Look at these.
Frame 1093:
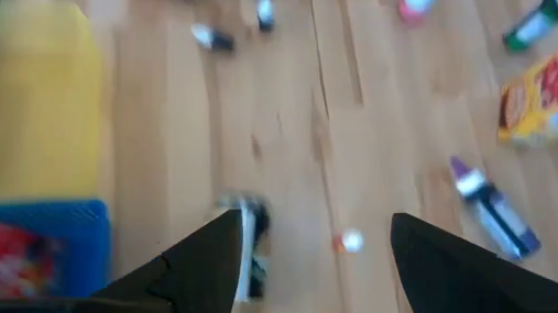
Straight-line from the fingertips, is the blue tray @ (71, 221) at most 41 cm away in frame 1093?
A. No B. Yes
B
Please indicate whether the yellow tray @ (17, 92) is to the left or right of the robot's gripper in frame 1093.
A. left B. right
A
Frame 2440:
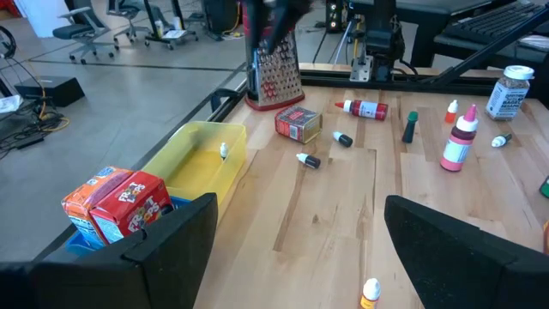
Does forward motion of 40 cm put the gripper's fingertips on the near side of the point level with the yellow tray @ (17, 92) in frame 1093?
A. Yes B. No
B
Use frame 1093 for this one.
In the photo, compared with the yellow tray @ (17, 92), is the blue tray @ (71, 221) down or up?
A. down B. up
A
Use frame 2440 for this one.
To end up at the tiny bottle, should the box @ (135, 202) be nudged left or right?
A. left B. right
B
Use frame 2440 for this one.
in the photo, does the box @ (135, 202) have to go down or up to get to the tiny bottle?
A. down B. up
B
